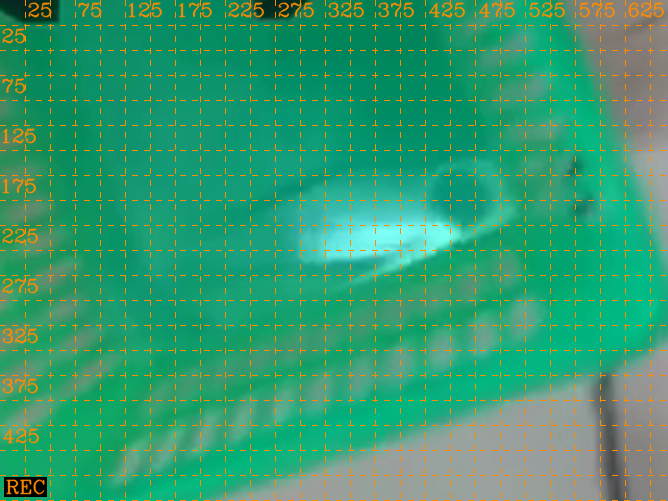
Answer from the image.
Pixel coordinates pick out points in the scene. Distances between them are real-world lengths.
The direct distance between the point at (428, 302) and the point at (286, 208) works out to 1.5 inches.
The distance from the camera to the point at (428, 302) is 7.7 inches.
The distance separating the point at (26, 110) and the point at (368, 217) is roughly 3.1 inches.
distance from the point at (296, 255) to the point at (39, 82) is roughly 2.7 inches
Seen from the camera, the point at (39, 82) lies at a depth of 8.5 inches.
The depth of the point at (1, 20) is 8.5 inches.
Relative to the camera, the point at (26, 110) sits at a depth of 8.5 inches.
